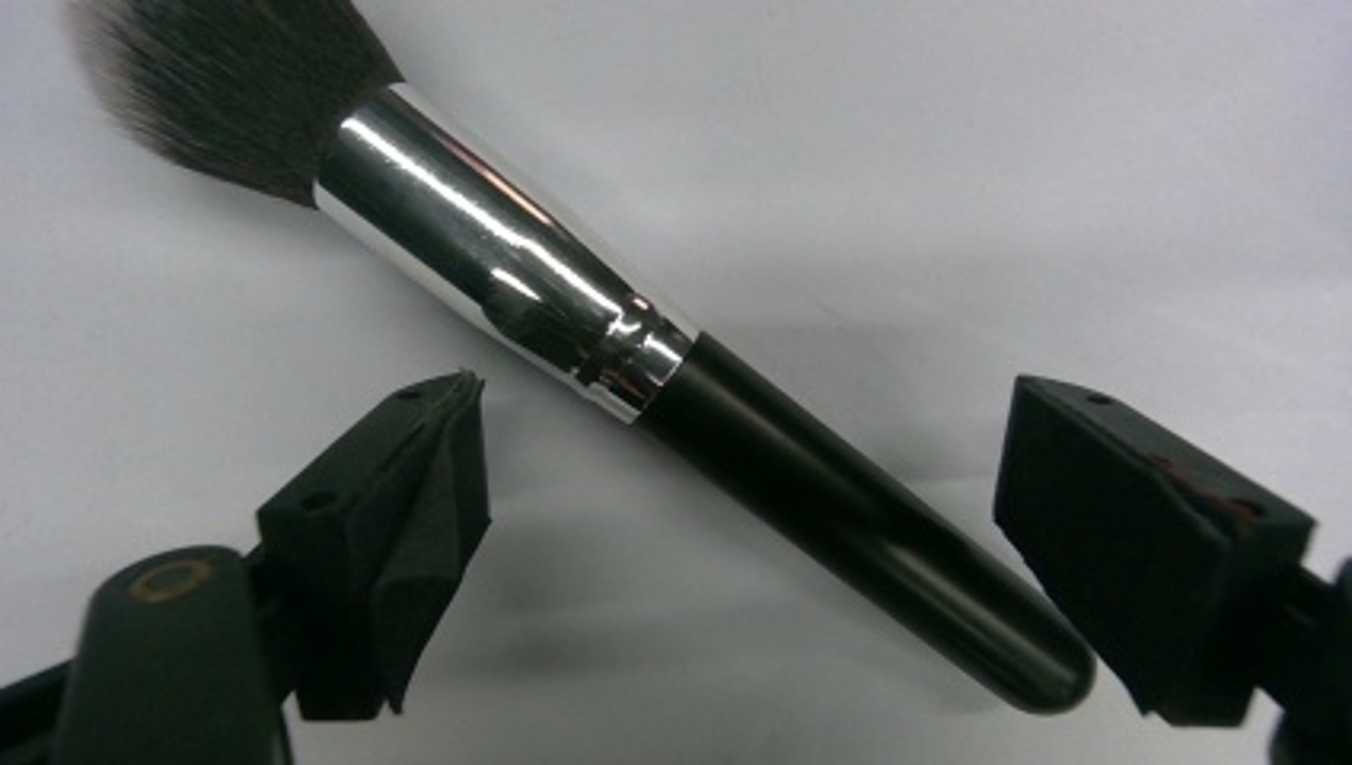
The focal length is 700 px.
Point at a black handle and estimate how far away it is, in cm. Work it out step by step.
Position in the image: (734, 425)
Endpoints: (845, 577), (909, 494)
Apparent size = sqrt((909 - 845)^2 + (577 - 494)^2) = 105 px
Physical size ≈ 1.5 cm
Distance from the camera = focal length * physical size / apparent size = 700 * 1.5 / 105 = 10.0 cm
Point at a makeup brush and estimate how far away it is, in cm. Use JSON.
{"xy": [250, 87], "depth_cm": 8.0}
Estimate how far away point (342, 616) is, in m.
0.06
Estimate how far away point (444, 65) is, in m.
0.10
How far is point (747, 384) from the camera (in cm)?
9.3
